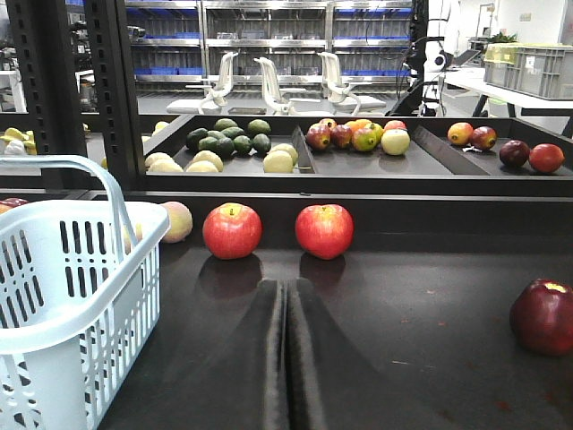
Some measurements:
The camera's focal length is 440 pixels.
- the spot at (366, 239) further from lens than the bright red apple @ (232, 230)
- yes
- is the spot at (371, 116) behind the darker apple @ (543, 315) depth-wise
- yes
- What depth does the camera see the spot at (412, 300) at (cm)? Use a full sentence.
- The spot at (412, 300) appears at a camera distance of 62.8 cm.
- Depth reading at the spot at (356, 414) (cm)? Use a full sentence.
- From the viewpoint of this photo, the spot at (356, 414) is 6.1 cm away.
